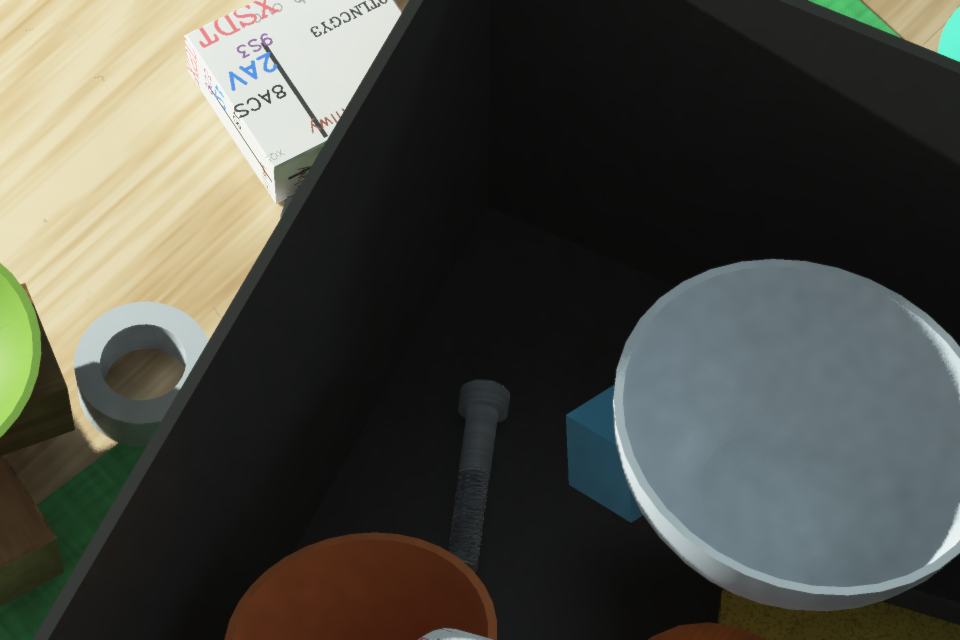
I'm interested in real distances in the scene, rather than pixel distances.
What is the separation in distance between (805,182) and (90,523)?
0.293 metres

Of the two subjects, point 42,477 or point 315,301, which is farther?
point 42,477

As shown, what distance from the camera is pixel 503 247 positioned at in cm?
160.2

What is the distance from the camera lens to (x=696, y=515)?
1.398 meters

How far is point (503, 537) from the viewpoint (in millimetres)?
1544

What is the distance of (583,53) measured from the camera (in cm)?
148.5

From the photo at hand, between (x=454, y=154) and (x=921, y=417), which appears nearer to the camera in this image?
(x=921, y=417)

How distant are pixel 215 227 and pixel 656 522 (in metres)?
0.322

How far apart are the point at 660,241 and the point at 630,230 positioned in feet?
0.041

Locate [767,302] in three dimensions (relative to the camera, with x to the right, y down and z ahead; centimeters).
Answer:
(9.7, -0.6, 141.6)

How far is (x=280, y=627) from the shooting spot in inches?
55.99

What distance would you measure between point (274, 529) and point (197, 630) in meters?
0.061

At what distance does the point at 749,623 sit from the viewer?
148.7 cm

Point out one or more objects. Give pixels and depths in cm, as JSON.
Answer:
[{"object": "bolt", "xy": [475, 464], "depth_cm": 154.1}, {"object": "bowl", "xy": [794, 433], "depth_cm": 142.5}]

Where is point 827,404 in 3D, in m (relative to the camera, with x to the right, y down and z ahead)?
(0.118, 0.029, 1.428)

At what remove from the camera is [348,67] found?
161.3 centimetres

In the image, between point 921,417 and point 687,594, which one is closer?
point 921,417

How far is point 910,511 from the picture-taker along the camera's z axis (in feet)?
4.608
